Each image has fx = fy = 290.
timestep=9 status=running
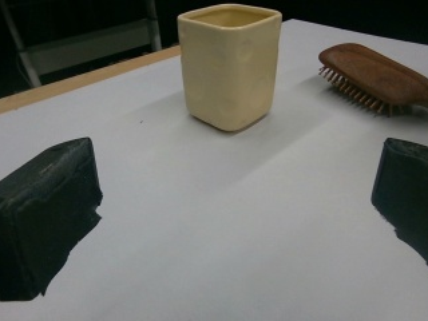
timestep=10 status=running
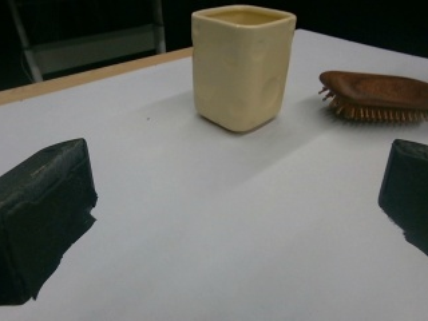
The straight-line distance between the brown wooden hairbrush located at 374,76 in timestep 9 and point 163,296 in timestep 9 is 31.7 cm.
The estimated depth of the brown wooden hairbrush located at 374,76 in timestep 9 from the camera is 32.7 cm.
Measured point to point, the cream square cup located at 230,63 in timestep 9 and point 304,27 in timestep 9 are 45.2 cm apart.
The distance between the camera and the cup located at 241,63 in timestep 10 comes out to 26.0 cm.
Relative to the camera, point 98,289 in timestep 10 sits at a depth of 17.3 cm.
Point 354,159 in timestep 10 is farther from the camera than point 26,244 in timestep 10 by 22.0 cm.
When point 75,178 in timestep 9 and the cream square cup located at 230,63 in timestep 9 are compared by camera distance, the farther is the cream square cup located at 230,63 in timestep 9.
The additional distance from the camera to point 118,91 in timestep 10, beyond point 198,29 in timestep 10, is 12.6 cm.
